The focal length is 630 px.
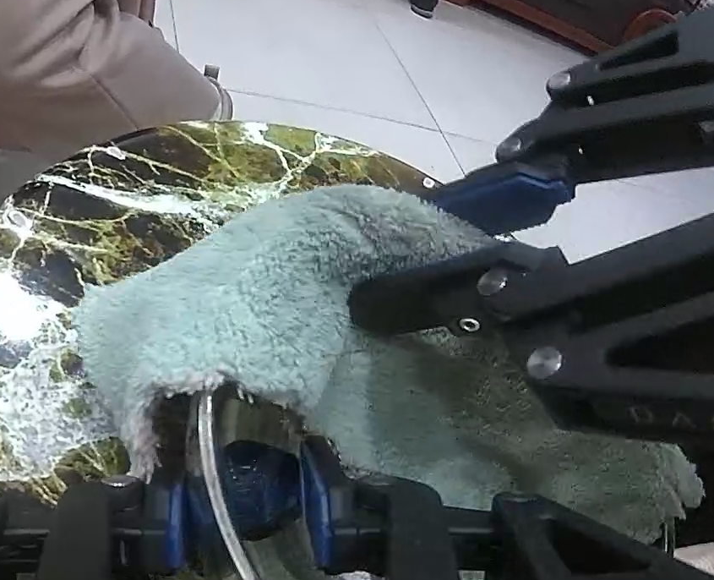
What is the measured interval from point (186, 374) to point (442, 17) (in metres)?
1.82

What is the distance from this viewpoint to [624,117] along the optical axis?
14.2cm

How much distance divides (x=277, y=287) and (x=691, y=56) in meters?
0.12

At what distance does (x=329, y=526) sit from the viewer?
0.10m

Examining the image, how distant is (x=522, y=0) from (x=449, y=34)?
425 millimetres

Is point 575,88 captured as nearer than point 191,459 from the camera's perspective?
No

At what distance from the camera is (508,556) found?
0.278ft

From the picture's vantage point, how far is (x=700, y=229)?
0.11m

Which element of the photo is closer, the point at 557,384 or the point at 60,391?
the point at 557,384

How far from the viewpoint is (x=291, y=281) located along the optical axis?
0.14 m

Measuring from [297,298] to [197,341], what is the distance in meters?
0.03

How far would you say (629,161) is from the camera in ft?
0.49

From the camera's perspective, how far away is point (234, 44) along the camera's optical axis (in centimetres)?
122.3

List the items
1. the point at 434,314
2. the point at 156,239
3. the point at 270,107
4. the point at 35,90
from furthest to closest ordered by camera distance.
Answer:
the point at 270,107
the point at 35,90
the point at 156,239
the point at 434,314

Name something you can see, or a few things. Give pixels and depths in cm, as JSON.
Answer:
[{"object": "white tiled floor", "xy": [318, 57], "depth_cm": 130.7}, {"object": "cloth", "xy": [285, 302], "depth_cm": 13.7}, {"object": "shiny steel bowl", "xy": [234, 538], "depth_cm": 10.3}, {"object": "round marble table", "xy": [31, 268], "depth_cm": 18.3}]

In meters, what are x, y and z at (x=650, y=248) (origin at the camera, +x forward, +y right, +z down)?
(0.111, 0.056, -0.008)

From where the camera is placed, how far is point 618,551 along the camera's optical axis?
0.08 meters

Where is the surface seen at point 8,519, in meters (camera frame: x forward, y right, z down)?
(0.081, -0.053, 0.036)
